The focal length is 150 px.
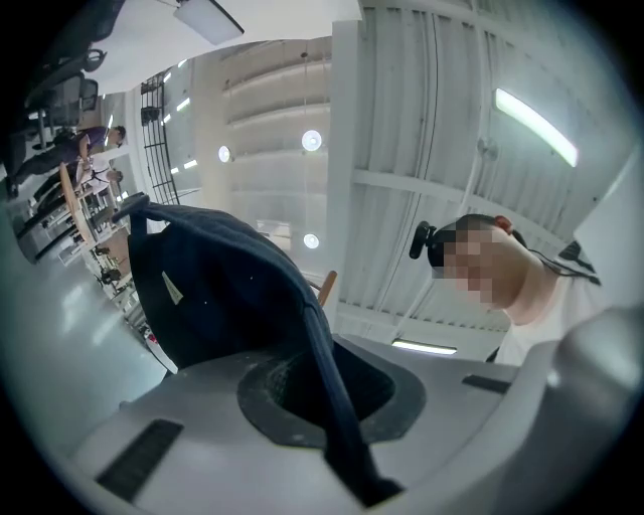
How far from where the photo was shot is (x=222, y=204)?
231.04 inches

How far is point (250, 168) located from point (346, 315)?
620.2 cm

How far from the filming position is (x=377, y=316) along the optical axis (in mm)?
2400

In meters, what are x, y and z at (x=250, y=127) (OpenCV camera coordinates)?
(-2.784, -4.896, 4.202)

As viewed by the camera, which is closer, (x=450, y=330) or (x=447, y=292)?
(x=447, y=292)

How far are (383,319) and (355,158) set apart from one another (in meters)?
2.356

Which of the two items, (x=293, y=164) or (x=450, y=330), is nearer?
(x=450, y=330)

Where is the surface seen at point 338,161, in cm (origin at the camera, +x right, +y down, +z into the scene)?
(11.4, -85.4, 118.3)

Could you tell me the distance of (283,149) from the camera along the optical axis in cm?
443.2

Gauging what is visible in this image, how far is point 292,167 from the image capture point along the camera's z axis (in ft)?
15.411

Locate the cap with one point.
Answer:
(217,293)

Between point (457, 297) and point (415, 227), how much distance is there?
1377 mm

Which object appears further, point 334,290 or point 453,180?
point 334,290

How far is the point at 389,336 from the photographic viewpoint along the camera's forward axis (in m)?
2.592

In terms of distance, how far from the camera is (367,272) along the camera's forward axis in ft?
6.837

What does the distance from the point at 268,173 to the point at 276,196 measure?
92.9 centimetres

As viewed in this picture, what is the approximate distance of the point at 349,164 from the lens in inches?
46.09

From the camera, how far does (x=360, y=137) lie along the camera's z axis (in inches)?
46.24
